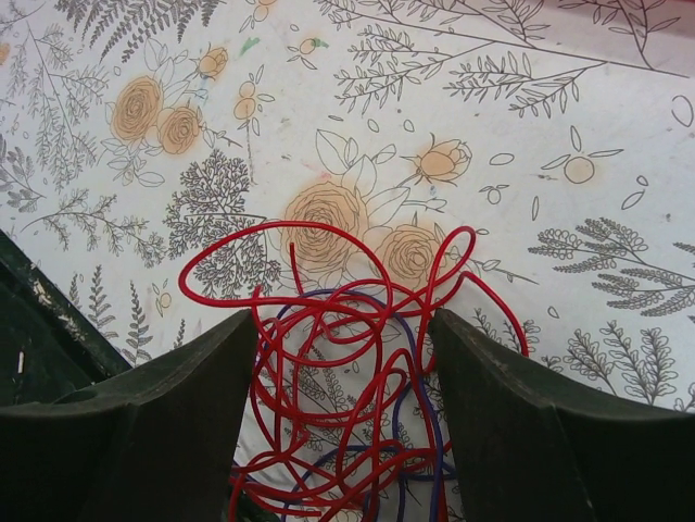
I want to know how far the spot at pixel (561, 213) is from the camera. (Unit: centimeters)
Answer:
The spot at pixel (561, 213) is at a depth of 14.2 cm.
What distance is the spot at pixel (674, 350) from the camera at? (Unit: centimeters)
Answer:
The estimated depth of the spot at pixel (674, 350) from the camera is 12.4 cm.
What's the camera depth reading for the spot at pixel (433, 70)? (Unit: centimeters)
Answer:
The spot at pixel (433, 70) lies at roughly 17.0 cm from the camera.
